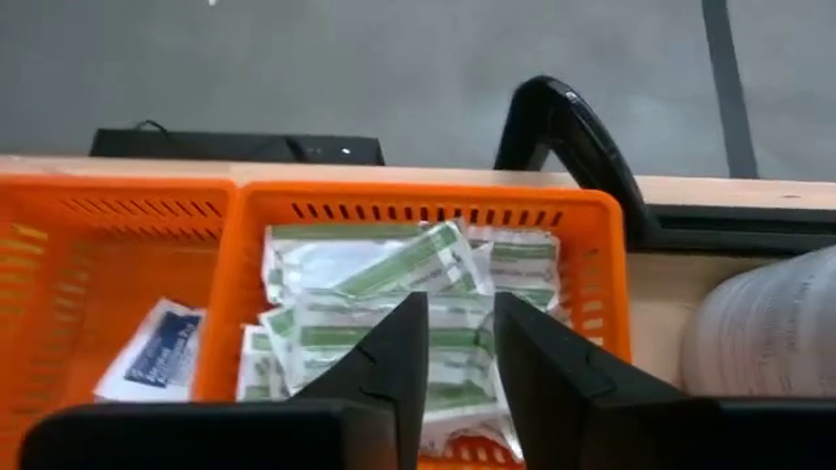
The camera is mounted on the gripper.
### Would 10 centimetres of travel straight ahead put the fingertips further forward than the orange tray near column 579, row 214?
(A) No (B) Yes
B

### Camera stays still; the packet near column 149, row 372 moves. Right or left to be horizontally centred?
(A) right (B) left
A

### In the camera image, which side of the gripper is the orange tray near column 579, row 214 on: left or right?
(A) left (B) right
B

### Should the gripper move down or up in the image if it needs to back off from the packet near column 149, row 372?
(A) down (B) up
B

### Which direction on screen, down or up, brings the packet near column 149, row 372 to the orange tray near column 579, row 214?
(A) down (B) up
B

